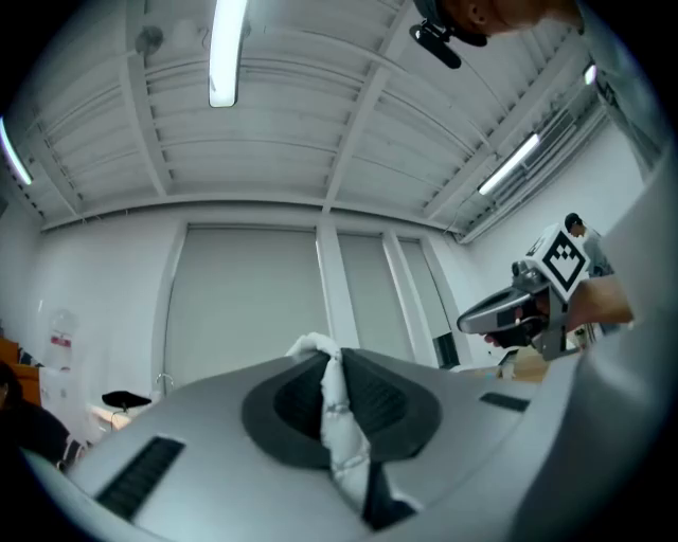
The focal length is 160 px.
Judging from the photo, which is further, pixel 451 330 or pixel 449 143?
pixel 451 330

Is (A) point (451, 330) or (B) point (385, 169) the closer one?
(B) point (385, 169)

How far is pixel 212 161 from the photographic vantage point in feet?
3.784

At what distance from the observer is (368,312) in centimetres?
171.4

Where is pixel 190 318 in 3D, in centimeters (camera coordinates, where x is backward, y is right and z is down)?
(-109.7, -130.4, 42.1)

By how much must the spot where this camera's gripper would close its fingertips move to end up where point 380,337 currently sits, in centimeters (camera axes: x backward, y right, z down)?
(-151.8, 46.3, 66.6)

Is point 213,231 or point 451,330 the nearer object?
point 213,231

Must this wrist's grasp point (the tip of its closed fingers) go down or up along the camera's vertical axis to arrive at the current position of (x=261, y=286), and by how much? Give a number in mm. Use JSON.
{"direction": "down", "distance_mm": 98}

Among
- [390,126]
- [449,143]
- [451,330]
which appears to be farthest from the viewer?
[451,330]

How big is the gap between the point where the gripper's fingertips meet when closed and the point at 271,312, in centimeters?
146.4

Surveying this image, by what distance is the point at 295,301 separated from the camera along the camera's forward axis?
5.006ft

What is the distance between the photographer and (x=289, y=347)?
4.311ft

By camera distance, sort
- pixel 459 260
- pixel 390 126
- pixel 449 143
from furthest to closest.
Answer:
pixel 459 260 → pixel 449 143 → pixel 390 126

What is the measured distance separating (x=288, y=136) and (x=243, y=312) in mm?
1673

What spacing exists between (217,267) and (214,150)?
114.1 cm

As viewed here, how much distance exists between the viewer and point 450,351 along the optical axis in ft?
6.588

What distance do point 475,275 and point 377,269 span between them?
227.0 cm

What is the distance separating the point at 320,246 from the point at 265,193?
83.7 cm

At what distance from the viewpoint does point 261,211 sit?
1632 millimetres

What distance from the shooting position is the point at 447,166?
1688mm

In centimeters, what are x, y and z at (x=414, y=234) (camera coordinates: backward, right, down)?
(-252.9, 131.3, -61.7)

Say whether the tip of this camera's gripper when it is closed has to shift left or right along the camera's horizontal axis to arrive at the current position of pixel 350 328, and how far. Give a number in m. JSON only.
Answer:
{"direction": "right", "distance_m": 0.111}

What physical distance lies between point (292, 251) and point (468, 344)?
2689 millimetres

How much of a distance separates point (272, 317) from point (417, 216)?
2468 mm

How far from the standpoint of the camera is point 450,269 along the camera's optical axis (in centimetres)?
236.0

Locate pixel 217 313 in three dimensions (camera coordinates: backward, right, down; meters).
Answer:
(-1.213, -1.064, 0.385)

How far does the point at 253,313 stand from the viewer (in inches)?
52.43
